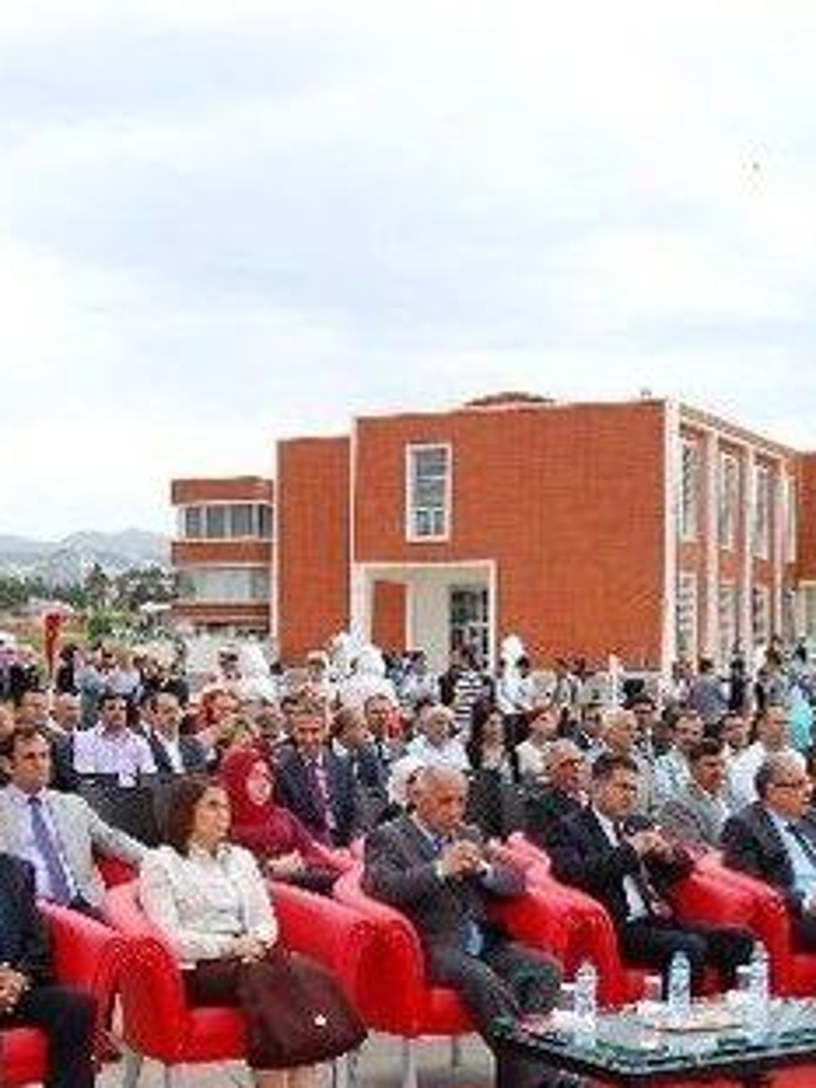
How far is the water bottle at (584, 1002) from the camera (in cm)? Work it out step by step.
Edge pixels: (583, 962), (587, 1034)
Physical size ≈ 24.4 cm
Size in the image = √((587 − 583)² + (1034 − 962)²) = 72 px
Focal length ≈ 1920 px
Distance = focal length × physical size / size in the image = 1920 × 24.4 / 72 = 650.7 cm
